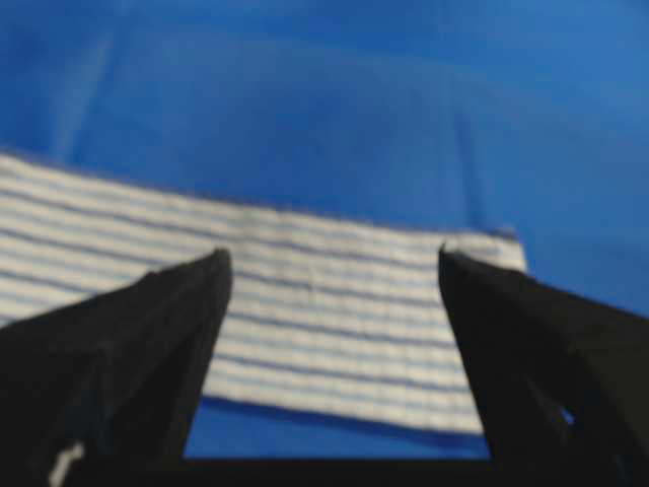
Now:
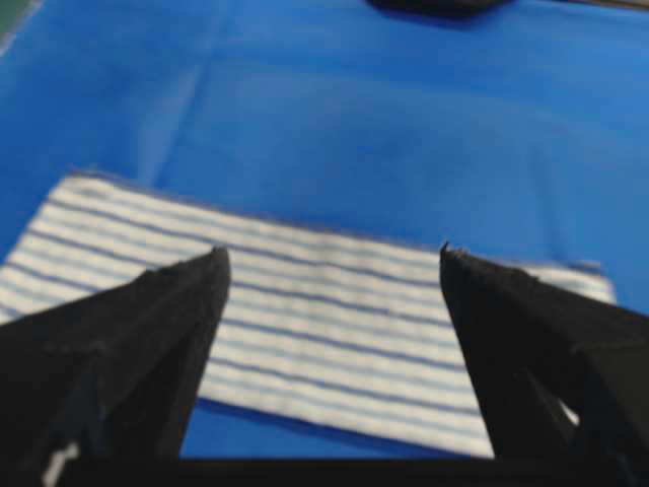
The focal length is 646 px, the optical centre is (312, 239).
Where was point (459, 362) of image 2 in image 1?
[379, 333]
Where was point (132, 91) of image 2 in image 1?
[43, 60]
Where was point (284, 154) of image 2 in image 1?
[203, 125]
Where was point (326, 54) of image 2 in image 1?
[246, 15]
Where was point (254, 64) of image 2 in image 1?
[171, 28]
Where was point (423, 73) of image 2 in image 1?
[346, 35]
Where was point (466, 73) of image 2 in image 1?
[390, 34]
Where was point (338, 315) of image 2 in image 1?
[258, 290]
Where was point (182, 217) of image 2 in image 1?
[98, 195]
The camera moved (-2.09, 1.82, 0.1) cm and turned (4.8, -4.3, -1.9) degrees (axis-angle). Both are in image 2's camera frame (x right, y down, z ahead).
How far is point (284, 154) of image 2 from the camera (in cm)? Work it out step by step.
In image 1: (203, 125)
Lens distortion: small
With the camera's turn undone = (203, 125) rotated by (-4.8, 4.3, 1.9) degrees = (256, 178)
Disparity in x = 256 − 284 = -28 px
Pixels from centre = 256 − 312 = -56 px
Depth = (focal length × move right − pixels from centre × move ahead) ÷ disparity = (646 × (-2.09) − (-56) × 0.1) ÷ (-28) = (-1350.14 − (-5.6)) ÷ (-28) = -1344.54 ÷ (-28) = 48.0 cm
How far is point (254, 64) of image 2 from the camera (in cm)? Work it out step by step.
In image 1: (171, 28)
Lens distortion: small
With the camera's turn undone = (171, 28) rotated by (-4.8, 4.3, 1.9) degrees = (230, 85)
Disparity in x = 230 − 254 = -24 px
Pixels from centre = 230 − 312 = -82 px
Depth = (focal length × move right − pixels from centre × move ahead) ÷ disparity = (646 × (-2.09) − (-82) × 0.1) ÷ (-24) = (-1350.14 − (-8.2)) ÷ (-24) = -1341.94 ÷ (-24) = 55.9 cm
